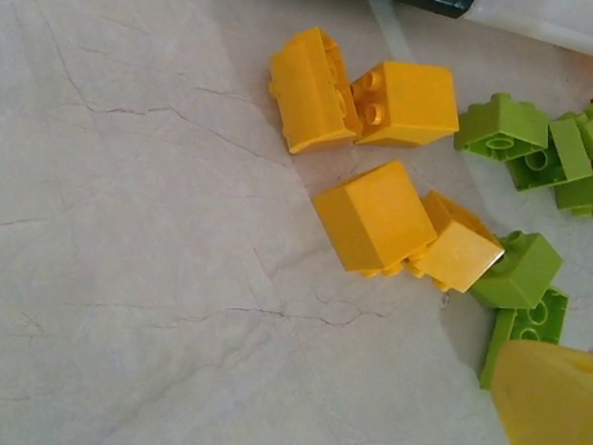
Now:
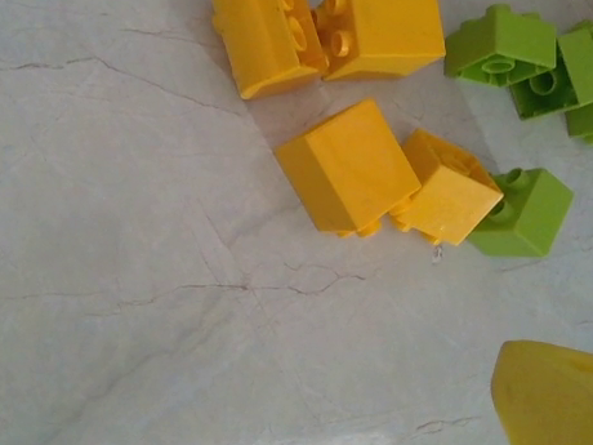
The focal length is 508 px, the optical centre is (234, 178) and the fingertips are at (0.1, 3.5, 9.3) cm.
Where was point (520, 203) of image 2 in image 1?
[517, 259]
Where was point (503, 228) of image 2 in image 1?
[502, 277]
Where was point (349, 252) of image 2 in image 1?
[371, 291]
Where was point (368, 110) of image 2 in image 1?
[395, 168]
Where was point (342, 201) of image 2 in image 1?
[372, 243]
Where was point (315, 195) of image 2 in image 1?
[346, 238]
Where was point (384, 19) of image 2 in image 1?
[411, 98]
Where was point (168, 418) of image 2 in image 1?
[210, 425]
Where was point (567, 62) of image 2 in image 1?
[557, 144]
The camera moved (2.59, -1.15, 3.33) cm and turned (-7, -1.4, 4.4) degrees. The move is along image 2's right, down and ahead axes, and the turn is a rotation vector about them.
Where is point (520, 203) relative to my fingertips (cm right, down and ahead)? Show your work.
Same point in image 1: (517, 259)
Lens distortion: small
Without the rotation = (517, 259) rotated by (7, 1.4, -4.4) degrees = (534, 175)
Disparity in y = 175 - 203 = -28 px
Pixels from centre = 175 - 178 = -3 px
Depth = (focal length × move down - pixels from centre × move ahead) / disparity = (508 × (-1.15) - (-3) × 3.33) / (-28) = (-584.2 - (-9.99)) / (-28) = -574.21 / (-28) = 20.5 cm
Right of the camera = (x - centre x) × depth / focal length = (520 - 234) × 20.5 / 508 = 11.5 cm
Down from the camera = (y - centre y) × depth / focal length = (203 - 178) × 20.5 / 508 = 1.0 cm
From the fingertips = (right, down, depth) - fingertips = (11.5, 1.0, 20.5) - (0.1, 3.5, 9.3) = (11.4, -2.5, 11.2) cm
Between the fingers? no
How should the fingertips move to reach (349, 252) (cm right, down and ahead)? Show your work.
Same point in image 1: (371, 291)
Lens distortion: small
Without the rotation = (371, 291) rotated by (7, 1.4, -4.4) degrees = (388, 217)
Disparity in x = 388 - 349 = 39 px
Pixels from centre = 388 - 234 = 154 px
Depth = (focal length × move right - pixels from centre × move ahead) / disparity = (508 × 2.59 - 154 × 3.33) / 39 = (1315.72 - 512.82) / 39 = 802.9 / 39 = 20.6 cm
Right of the camera = (x - centre x) × depth / focal length = (349 - 234) × 20.6 / 508 = 4.7 cm
Down from the camera = (y - centre y) × depth / focal length = (252 - 178) × 20.6 / 508 = 3.0 cm
From the fingertips = (right, down, depth) - fingertips = (4.7, 3.0, 20.6) - (0.1, 3.5, 9.3) = (4.6, -0.5, 11.3) cm
Between the fingers? no
